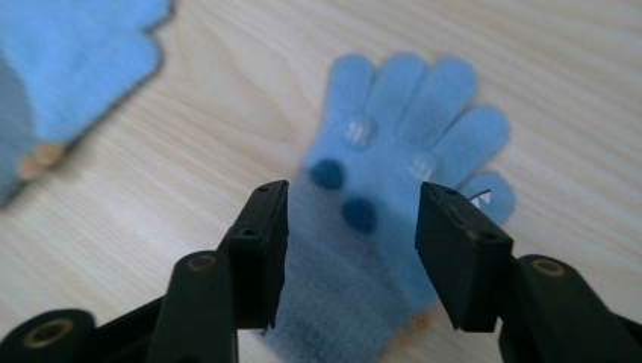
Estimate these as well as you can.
The camera sees the point at (315, 283) at a depth of 12.1 cm.
The camera depth at the point at (134, 150) is 14.8 cm.
Relative to the camera, the point at (383, 59) is deeper than the point at (397, 233) by 2.1 cm.
Looking through the camera, the point at (521, 233) is about 13.0 cm away.
The distance between the lens and the point at (338, 223) is 12.3 cm.
The range from the camera to the point at (111, 203) is 14.6 cm.
